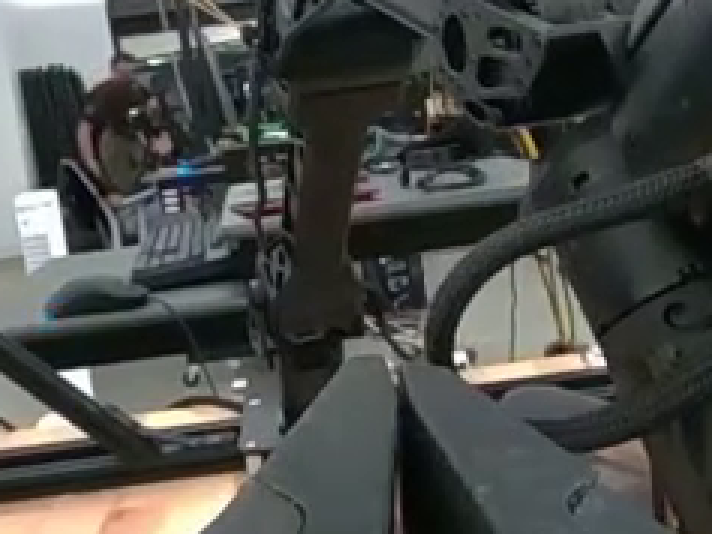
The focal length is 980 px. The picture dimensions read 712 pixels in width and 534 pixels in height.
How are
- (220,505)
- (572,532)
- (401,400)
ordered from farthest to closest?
(220,505), (401,400), (572,532)

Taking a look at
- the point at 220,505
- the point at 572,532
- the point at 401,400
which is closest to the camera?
the point at 572,532

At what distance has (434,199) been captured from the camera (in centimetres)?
113.6

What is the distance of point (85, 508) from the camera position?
2.320ft

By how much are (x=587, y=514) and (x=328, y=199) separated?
570mm

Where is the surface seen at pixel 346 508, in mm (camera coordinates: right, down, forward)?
(-1, 17, 70)

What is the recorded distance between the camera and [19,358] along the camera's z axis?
73.3 cm

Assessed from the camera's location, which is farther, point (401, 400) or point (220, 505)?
point (220, 505)

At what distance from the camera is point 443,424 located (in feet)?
0.283

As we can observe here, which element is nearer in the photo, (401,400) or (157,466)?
(401,400)

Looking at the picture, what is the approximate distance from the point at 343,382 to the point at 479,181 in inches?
44.63

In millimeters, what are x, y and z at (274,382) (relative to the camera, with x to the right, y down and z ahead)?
(-71, 98, 836)

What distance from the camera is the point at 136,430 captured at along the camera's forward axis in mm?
748

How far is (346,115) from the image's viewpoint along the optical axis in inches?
22.52

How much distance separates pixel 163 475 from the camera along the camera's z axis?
2.438 ft

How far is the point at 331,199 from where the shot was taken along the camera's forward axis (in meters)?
0.637

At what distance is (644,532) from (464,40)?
247 millimetres

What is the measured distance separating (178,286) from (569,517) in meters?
1.090

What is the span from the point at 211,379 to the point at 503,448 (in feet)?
3.019

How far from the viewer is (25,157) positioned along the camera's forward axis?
14.969 ft

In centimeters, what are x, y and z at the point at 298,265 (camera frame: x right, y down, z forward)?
(-4.1, -0.1, 68.1)

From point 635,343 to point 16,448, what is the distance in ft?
2.126
